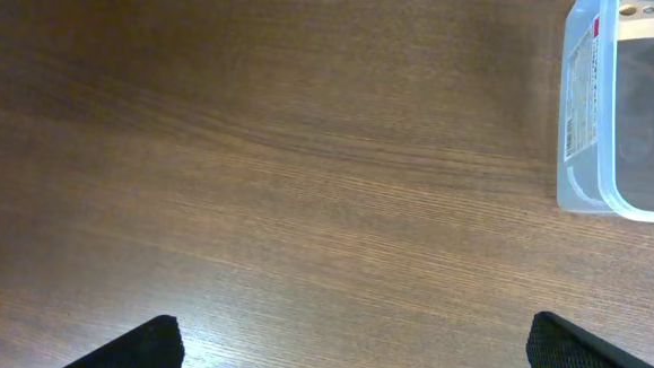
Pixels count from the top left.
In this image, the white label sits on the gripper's right.
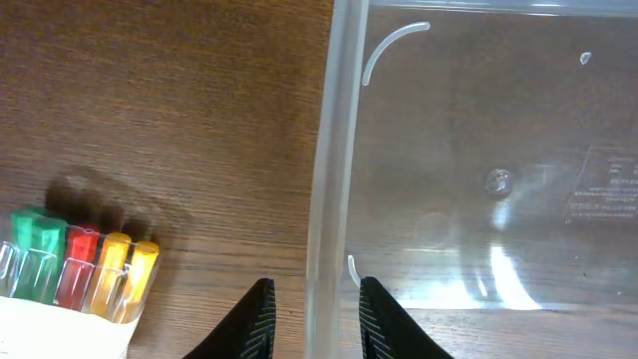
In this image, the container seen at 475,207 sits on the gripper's right.
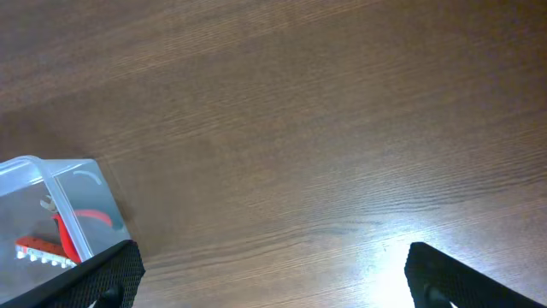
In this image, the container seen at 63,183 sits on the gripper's left.
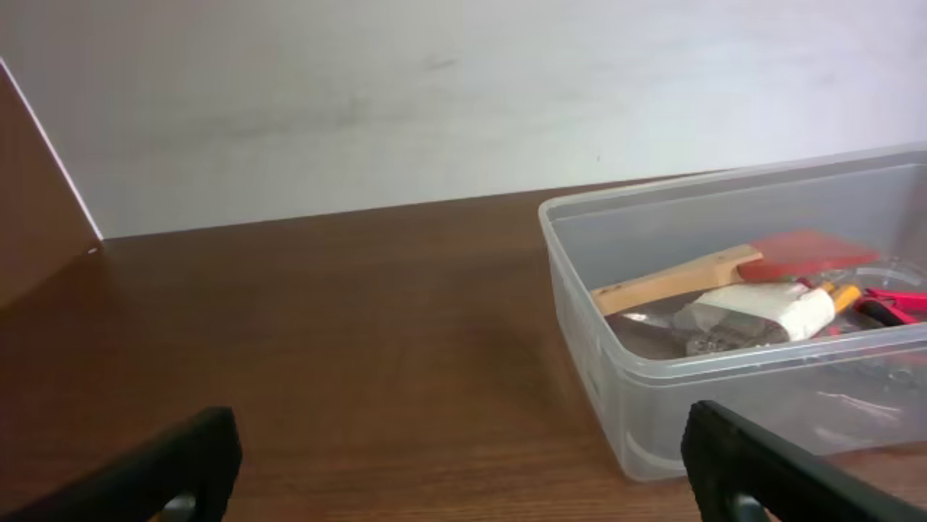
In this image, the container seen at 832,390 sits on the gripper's right.
